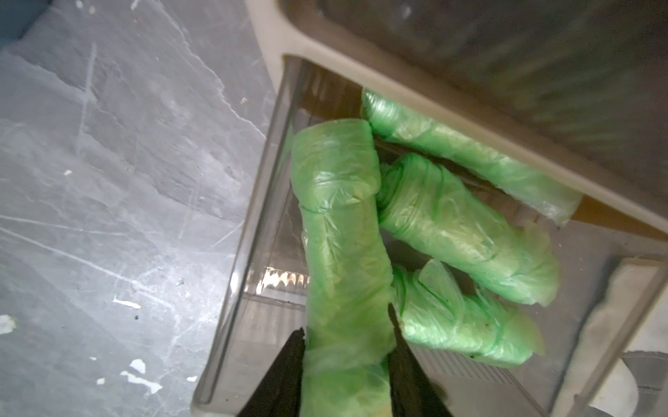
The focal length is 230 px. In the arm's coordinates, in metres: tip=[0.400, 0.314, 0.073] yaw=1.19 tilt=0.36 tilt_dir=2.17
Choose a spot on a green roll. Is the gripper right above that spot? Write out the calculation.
Green roll: at (530, 186)
Going straight down, the gripper lands at: (342, 343)
Offset right in the picture ≈ 0.089 m
Offset up in the picture ≈ 0.058 m
Picture right, in the arm's axes = (cos(yaw), sin(yaw)) = (cos(1.19), sin(1.19)) = (0.372, 0.928)
Picture up, in the arm's axes = (-sin(yaw), cos(yaw)) = (-0.928, 0.372)
Move = offset right × picture right + offset up × picture up = 0.089 × (0.372, 0.928) + 0.058 × (-0.928, 0.372) = (-0.021, 0.104) m
Goal = tip + move = (0.400, 0.314) + (-0.021, 0.104) = (0.379, 0.418) m
Length of the move = √((-0.021)² + 0.104²) = 0.106 m
Lined up (within 0.02 m)? 0.106 ≥ 0.02, so no
